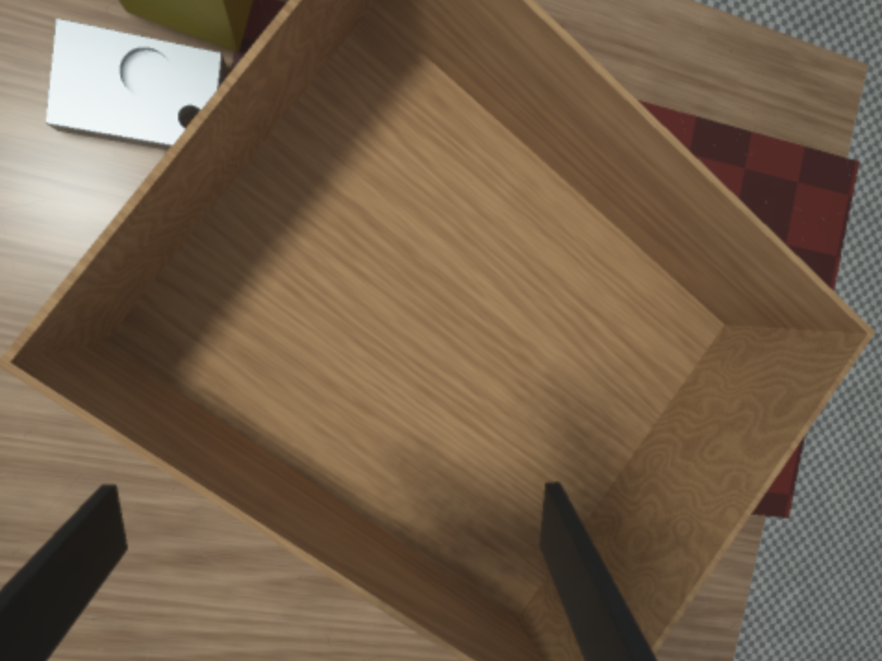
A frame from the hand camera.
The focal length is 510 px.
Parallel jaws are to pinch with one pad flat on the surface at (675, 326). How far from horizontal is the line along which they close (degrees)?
90 degrees
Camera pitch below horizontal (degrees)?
75 degrees
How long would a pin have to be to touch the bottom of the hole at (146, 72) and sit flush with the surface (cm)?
0.5 centimeters
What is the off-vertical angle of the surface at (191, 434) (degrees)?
0 degrees
